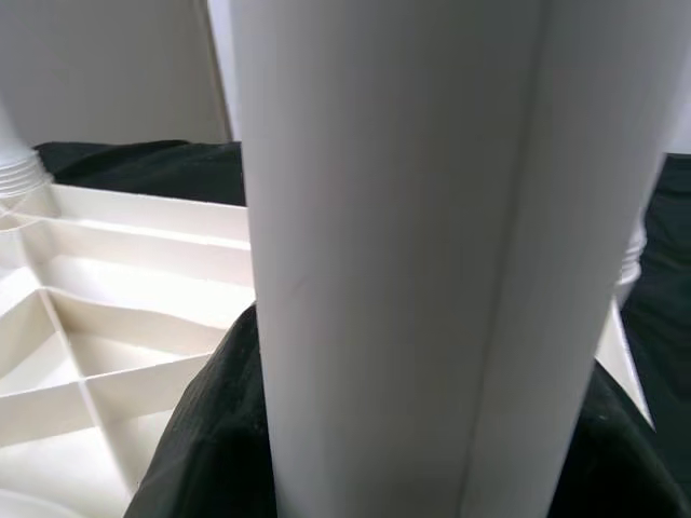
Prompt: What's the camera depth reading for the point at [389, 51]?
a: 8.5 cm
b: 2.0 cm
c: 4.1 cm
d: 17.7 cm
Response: c: 4.1 cm

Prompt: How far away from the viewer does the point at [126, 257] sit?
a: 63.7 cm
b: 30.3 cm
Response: b: 30.3 cm

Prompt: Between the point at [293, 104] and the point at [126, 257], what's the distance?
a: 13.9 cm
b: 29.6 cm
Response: b: 29.6 cm

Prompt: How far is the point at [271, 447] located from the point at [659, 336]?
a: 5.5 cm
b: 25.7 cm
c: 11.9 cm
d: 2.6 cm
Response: b: 25.7 cm

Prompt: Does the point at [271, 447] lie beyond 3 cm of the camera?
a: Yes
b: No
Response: a: Yes

